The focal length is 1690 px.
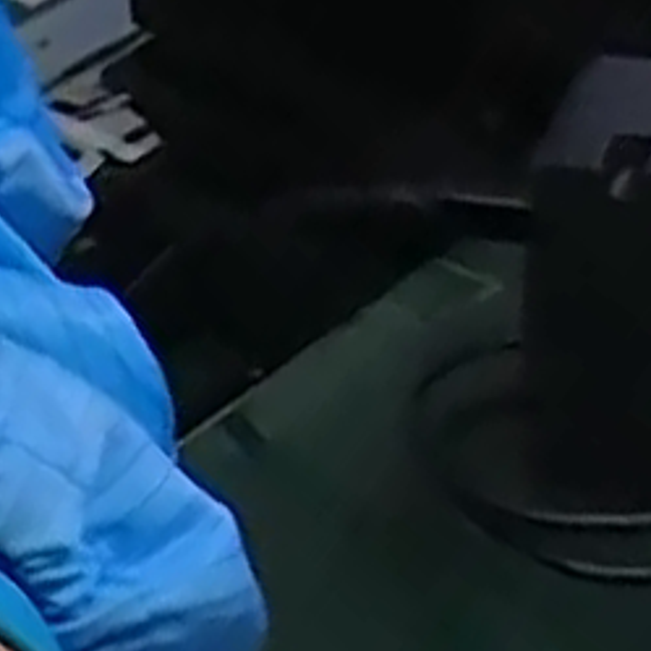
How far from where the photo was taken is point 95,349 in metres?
0.246

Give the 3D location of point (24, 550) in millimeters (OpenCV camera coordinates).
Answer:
(-39, 29, 217)

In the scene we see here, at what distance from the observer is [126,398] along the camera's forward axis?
24.3 centimetres

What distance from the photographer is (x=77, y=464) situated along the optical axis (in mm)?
229

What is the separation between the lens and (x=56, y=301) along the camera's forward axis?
0.248m

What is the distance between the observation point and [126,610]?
23.1 cm

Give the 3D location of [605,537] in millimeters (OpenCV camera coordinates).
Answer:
(46, 35, 285)

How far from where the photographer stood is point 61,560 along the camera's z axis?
8.78 inches

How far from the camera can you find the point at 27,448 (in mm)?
225

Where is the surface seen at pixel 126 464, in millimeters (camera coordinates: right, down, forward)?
(-28, 20, 238)

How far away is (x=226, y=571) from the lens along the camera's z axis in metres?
0.243

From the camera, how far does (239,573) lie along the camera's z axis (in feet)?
0.802
